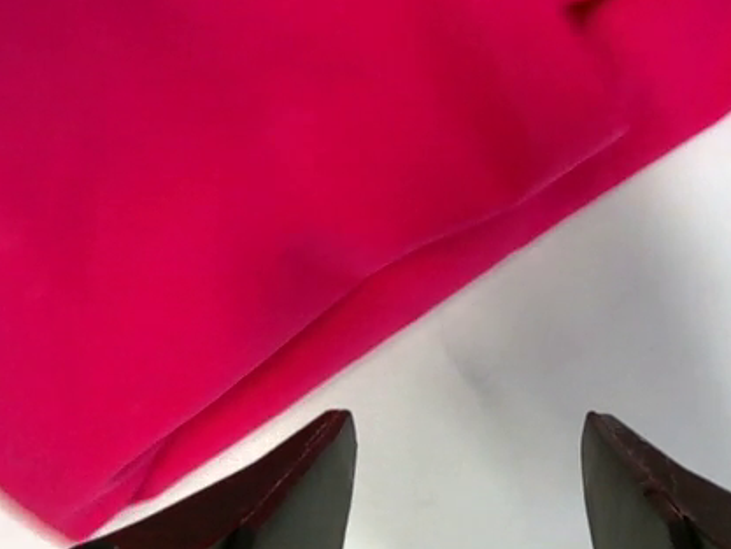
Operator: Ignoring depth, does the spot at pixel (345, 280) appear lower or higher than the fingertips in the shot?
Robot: Higher.
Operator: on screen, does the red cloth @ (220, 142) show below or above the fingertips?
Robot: Above.
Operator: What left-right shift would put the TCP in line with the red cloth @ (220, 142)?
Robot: 60 millimeters to the left.
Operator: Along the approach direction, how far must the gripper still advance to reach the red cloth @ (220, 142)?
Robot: 62 millimeters.
